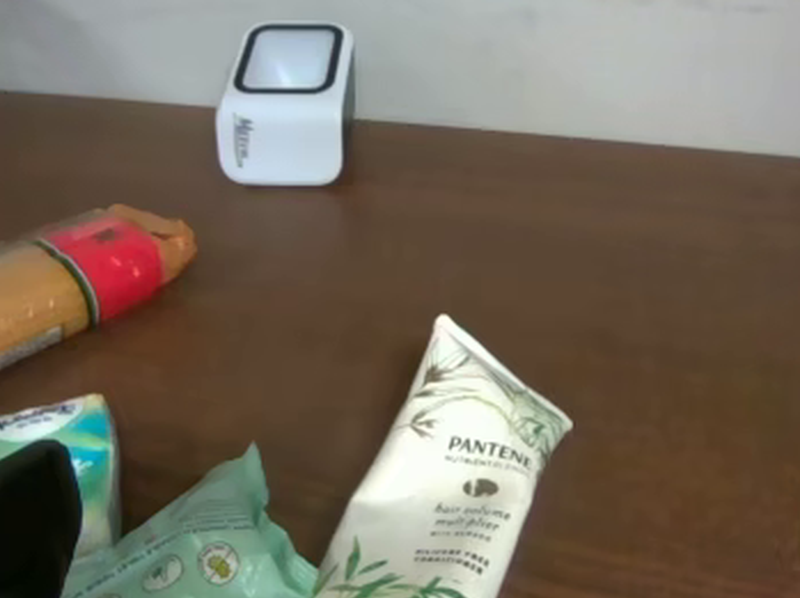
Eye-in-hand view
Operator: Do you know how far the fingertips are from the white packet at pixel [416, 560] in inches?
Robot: 6.3
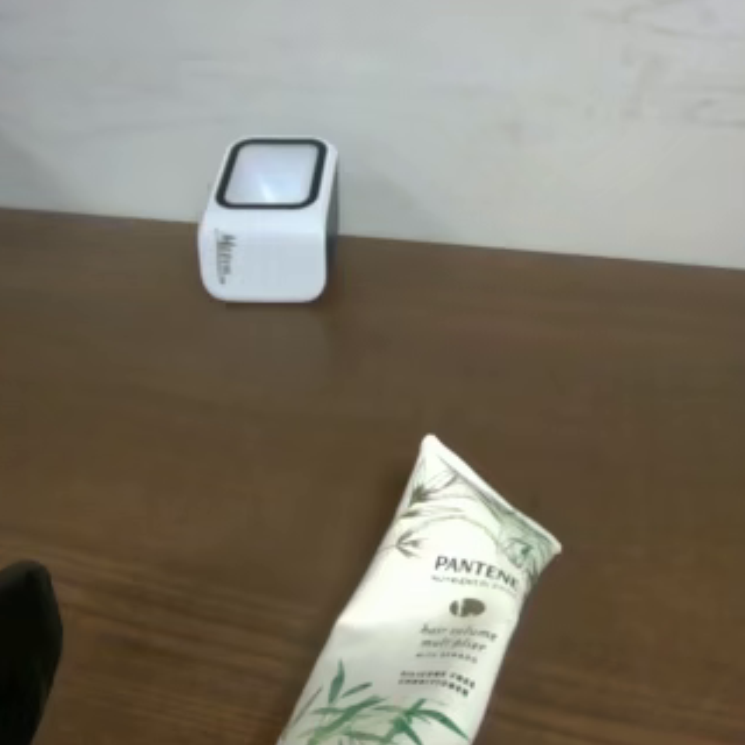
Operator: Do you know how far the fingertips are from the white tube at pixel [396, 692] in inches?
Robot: 6.2
